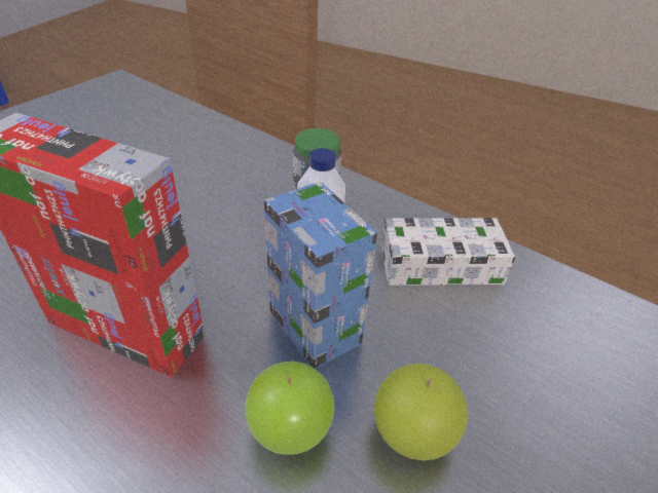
Q1. How far does the camera sit from the box at [100, 240]?
Options: 0.404 m | 0.675 m
A1. 0.404 m

Q2. What depth would a depth sensor at the camera report for the spot at pixel [516, 237]?
Options: 1.972 m | 3.630 m | 12.303 m | 6.683 m
A2. 1.972 m

Q3. So which is further, the spot at pixel [486, 241] or the spot at pixel [139, 233]?
Options: the spot at pixel [486, 241] | the spot at pixel [139, 233]
A3. the spot at pixel [486, 241]

